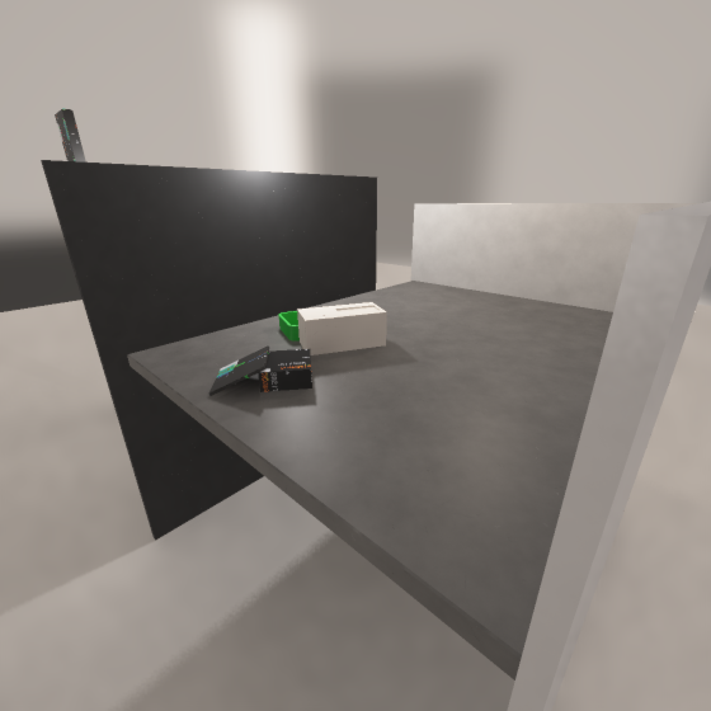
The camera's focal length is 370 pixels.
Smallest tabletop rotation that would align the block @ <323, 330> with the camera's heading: 72°
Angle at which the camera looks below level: 23°
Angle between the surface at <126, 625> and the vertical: 90°
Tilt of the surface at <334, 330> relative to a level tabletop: 90°
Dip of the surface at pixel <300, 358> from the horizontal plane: 0°
